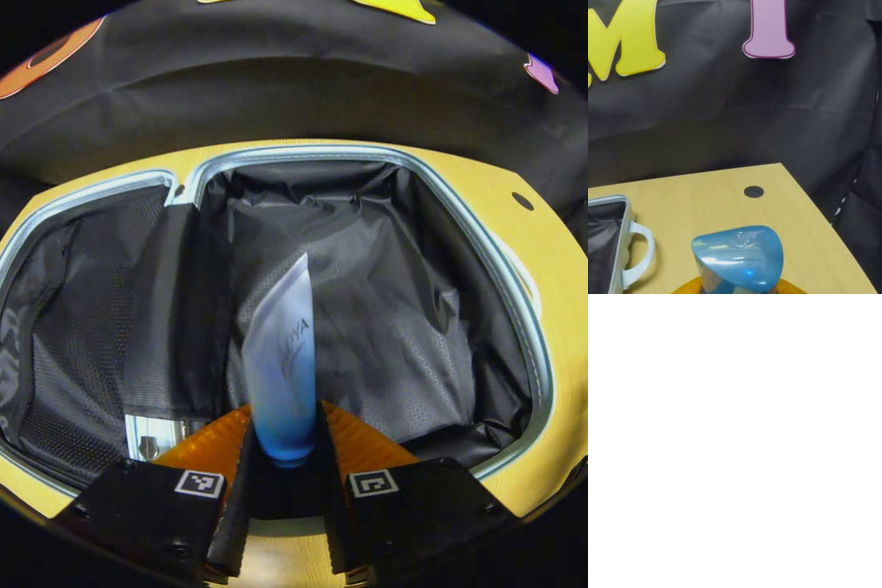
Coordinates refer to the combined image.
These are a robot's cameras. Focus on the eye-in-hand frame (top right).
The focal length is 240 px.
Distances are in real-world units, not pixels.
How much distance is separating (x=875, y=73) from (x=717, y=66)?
584mm

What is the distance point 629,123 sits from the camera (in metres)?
0.613

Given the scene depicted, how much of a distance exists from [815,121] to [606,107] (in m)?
0.665

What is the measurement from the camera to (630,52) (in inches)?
21.01

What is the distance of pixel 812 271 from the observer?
34.7 centimetres

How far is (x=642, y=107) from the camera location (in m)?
0.600

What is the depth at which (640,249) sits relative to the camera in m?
0.403

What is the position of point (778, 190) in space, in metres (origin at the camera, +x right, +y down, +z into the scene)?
(0.122, 0.136, 0.608)

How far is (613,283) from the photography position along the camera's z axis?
258 mm

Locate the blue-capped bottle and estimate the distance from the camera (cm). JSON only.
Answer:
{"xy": [736, 277], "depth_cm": 7.3}

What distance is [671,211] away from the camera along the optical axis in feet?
1.740

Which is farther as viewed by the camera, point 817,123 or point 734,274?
point 817,123

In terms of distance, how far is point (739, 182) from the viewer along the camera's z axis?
651mm

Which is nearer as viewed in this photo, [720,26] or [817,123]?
[720,26]

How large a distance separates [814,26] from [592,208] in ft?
2.847

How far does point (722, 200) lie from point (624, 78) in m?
0.480

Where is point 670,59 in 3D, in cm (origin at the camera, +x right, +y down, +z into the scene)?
(-17.3, -27.7, 55.8)

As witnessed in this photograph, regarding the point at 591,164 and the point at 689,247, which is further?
the point at 591,164
